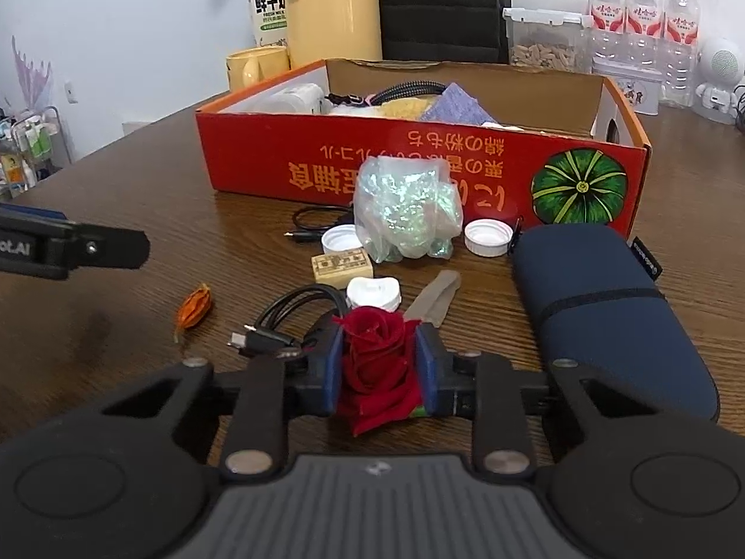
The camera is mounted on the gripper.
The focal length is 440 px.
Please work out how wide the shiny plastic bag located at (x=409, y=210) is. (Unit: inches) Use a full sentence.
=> Side to side, the width of the shiny plastic bag located at (x=409, y=210) is about 2.3 inches.
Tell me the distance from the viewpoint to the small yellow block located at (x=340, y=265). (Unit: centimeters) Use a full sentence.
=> The depth of the small yellow block located at (x=340, y=265) is 23.8 centimeters.
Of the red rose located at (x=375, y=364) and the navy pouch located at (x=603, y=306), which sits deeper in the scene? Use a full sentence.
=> Between the red rose located at (x=375, y=364) and the navy pouch located at (x=603, y=306), the greater distance from the camera belongs to the navy pouch.
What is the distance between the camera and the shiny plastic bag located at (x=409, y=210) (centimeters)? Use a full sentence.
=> The camera is separated from the shiny plastic bag located at (x=409, y=210) by 22.6 centimeters.
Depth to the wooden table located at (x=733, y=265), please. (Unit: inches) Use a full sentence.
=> From the viewpoint of this photo, the wooden table located at (x=733, y=265) is 9.0 inches away.
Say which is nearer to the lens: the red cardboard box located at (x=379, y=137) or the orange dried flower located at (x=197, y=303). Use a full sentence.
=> The red cardboard box located at (x=379, y=137) and the orange dried flower located at (x=197, y=303) differ in depth, and the closer of them is the orange dried flower.
